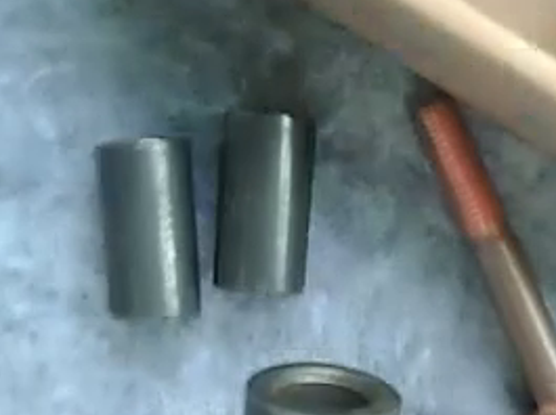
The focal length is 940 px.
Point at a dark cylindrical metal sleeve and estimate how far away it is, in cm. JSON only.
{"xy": [147, 206], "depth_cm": 17.7}
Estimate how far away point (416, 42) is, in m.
0.158
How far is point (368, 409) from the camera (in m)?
0.111
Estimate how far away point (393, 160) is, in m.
0.190
